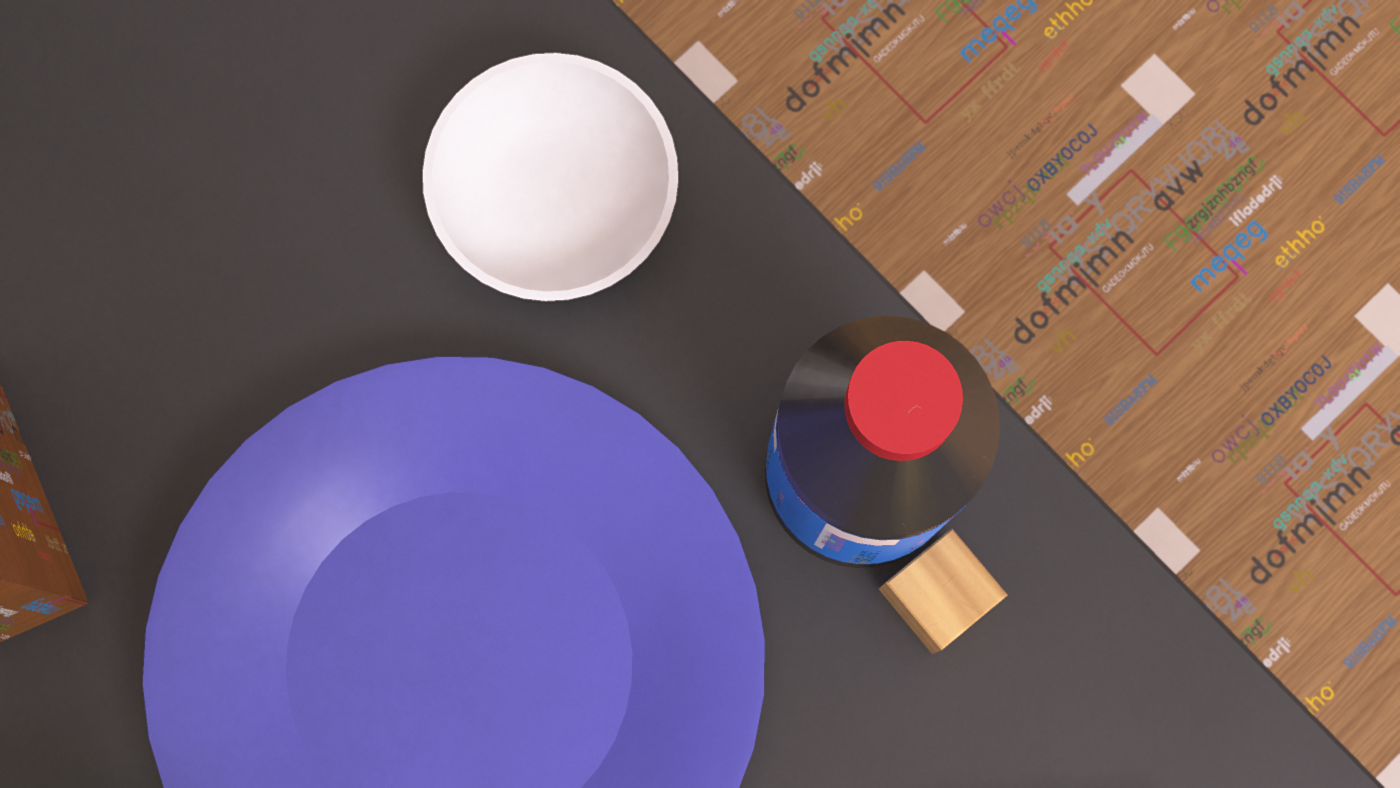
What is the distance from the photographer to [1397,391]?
1.613 meters

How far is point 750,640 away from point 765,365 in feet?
0.308

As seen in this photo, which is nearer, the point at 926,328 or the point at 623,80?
the point at 926,328

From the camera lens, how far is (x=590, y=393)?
708 millimetres

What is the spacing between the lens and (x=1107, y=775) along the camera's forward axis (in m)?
0.708

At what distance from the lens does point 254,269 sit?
734 millimetres

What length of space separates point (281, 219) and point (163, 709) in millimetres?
167

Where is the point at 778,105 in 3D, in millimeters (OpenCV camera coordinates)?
(59, -216, 1645)

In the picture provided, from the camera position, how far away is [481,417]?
0.712m

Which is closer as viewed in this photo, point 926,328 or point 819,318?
point 926,328

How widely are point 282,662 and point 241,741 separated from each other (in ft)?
0.093

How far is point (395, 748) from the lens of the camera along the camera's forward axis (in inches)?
27.71

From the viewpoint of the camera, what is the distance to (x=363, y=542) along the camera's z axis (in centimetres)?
71.5

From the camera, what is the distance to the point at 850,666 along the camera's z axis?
0.713 m

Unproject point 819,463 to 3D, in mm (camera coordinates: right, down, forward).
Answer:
(33, 19, 606)

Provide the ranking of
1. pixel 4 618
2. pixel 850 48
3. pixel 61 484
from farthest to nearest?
pixel 850 48 > pixel 61 484 > pixel 4 618

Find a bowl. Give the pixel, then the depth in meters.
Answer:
[550, 176], 0.735 meters

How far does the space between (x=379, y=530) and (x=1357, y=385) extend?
1074mm
